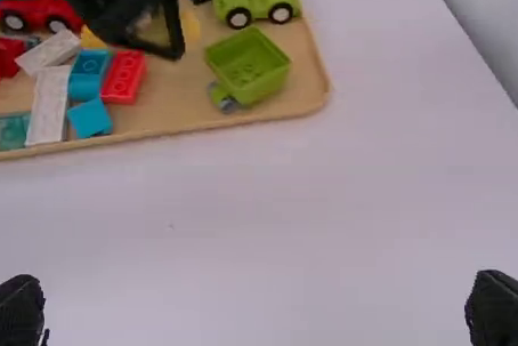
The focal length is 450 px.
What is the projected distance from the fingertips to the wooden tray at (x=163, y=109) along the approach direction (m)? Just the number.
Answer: 0.337
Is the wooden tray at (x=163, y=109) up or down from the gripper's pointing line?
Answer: down
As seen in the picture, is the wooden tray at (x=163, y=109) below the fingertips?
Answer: no
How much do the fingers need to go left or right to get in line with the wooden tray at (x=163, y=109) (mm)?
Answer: left by 93
